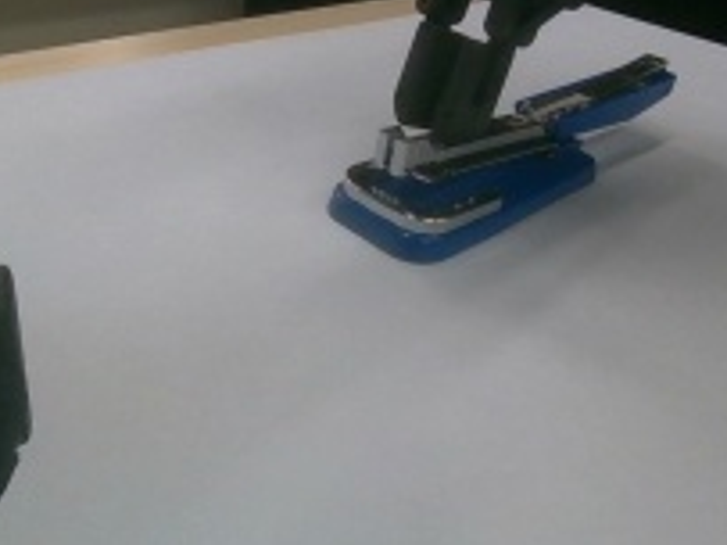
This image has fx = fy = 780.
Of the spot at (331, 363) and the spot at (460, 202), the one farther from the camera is the spot at (460, 202).
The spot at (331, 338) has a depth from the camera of 25.2 centimetres.
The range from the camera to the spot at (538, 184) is 34.0 centimetres.
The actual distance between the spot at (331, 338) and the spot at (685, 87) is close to 37.2 centimetres.
